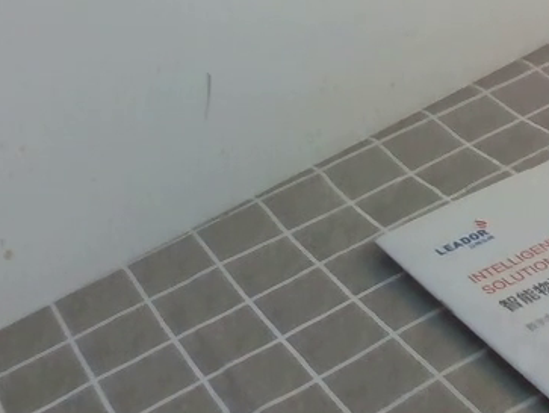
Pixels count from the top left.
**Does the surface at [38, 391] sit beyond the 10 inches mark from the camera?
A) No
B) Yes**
B

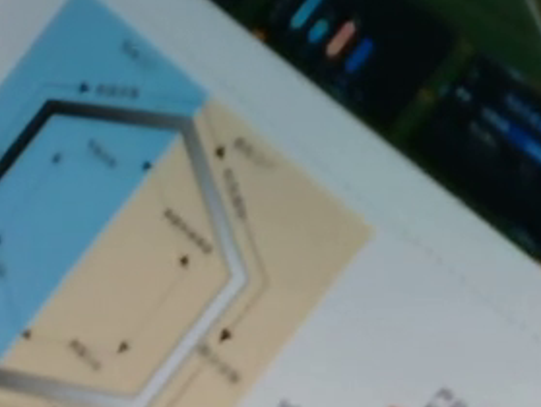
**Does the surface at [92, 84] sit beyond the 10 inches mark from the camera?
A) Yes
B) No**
B

